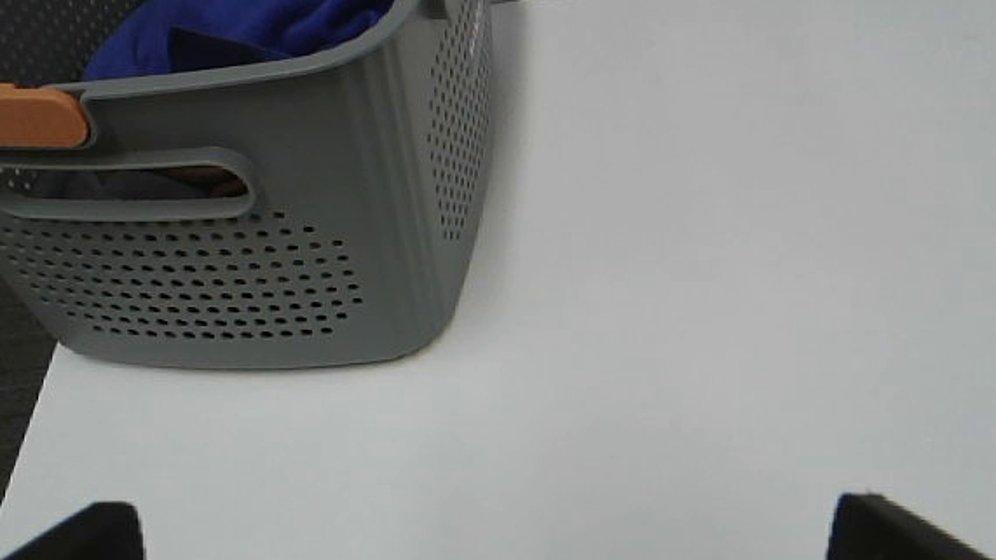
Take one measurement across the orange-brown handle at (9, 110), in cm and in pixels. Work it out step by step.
True span: about 2.5 cm
Edge pixels: (8, 148), (11, 85)
Apparent span = sqrt((11 - 8)^2 + (148 - 85)^2) = 63 px
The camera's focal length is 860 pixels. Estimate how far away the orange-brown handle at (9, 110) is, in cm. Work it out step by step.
Depth = focal length * true span / apparent span = 860 * 2.5 / 63 = 34.1 cm
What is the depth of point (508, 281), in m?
0.495
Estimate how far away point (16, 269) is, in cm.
41.9
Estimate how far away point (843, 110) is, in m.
0.560
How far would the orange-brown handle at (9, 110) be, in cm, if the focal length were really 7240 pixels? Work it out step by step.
Depth = focal length * true span / apparent span = 7240 * 2.5 / 63 = 287.3 cm
